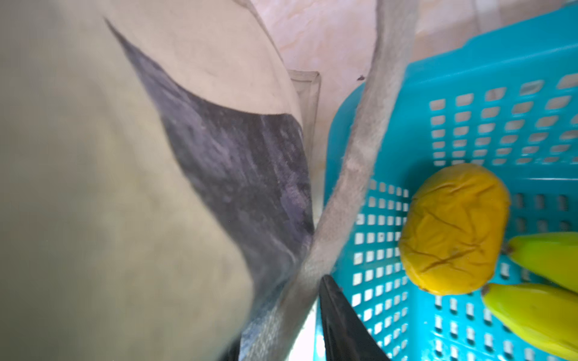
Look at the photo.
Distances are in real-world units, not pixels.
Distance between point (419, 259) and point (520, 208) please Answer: 8.0 cm
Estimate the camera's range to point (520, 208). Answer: 13.4 cm
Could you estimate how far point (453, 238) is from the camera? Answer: 11.5 cm
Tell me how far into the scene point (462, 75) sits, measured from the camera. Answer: 8.8 cm
